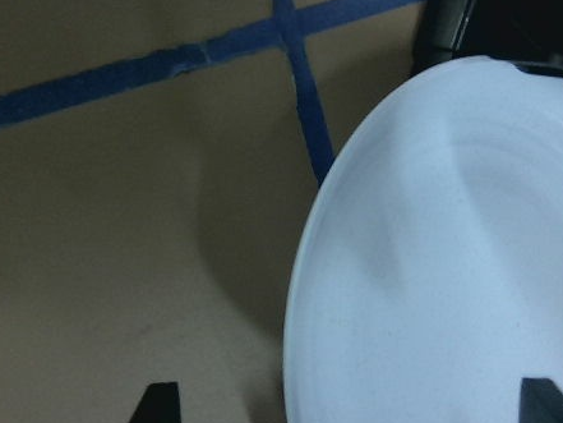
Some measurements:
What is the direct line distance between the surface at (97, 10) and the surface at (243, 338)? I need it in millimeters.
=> 127 millimetres
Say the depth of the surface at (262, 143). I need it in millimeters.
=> 214 millimetres
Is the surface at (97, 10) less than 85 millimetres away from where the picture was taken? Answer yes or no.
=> no
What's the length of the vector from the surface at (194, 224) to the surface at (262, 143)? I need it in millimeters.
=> 38 millimetres
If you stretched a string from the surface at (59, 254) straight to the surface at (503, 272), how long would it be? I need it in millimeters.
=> 162 millimetres
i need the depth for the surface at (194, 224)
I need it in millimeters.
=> 212 millimetres
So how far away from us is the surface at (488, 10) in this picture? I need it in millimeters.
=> 206 millimetres
